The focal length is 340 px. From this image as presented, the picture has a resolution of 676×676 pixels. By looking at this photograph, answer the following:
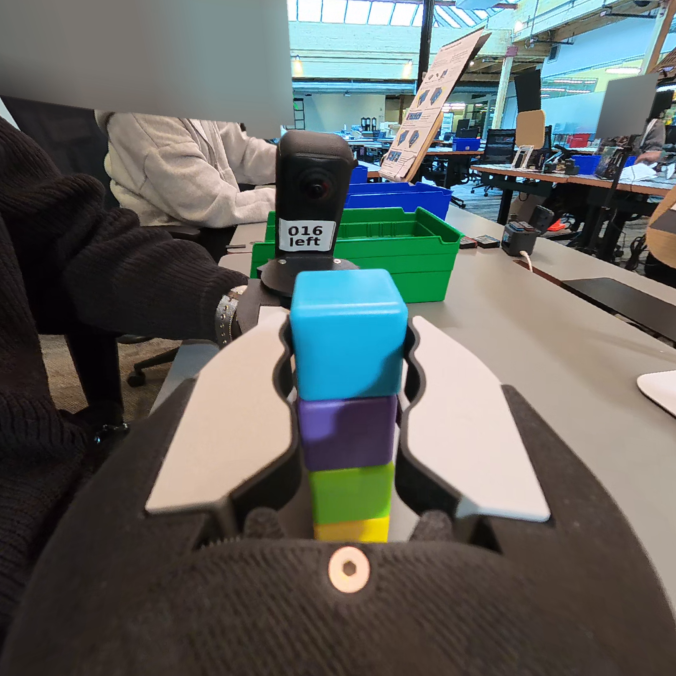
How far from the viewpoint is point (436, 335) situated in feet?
0.373

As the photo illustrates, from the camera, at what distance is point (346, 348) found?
0.125 m

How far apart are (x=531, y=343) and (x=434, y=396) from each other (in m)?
0.378

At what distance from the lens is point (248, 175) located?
109.5 cm

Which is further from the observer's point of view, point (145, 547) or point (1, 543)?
point (1, 543)

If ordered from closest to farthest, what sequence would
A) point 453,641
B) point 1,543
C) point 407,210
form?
point 453,641 < point 1,543 < point 407,210

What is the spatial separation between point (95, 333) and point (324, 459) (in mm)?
364

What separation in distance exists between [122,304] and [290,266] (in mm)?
214

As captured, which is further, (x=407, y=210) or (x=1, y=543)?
(x=407, y=210)

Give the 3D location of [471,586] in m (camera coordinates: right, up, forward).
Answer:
(0.020, -0.036, 0.048)

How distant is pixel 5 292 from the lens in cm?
25.9

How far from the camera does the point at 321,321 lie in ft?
0.392

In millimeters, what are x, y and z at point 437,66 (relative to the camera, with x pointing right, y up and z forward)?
(359, 961, 1172)

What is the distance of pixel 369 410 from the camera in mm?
138

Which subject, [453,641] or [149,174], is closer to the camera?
[453,641]

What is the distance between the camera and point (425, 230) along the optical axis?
0.590 meters

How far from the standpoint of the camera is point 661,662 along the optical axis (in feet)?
0.143

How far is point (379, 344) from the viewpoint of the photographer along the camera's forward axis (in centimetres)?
12.5

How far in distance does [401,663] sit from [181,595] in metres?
0.031

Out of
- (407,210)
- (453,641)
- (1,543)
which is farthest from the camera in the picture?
(407,210)

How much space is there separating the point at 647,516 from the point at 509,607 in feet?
0.862

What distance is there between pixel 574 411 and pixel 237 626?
0.346 metres

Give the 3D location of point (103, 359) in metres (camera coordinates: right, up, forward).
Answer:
(-0.301, -0.028, 0.449)
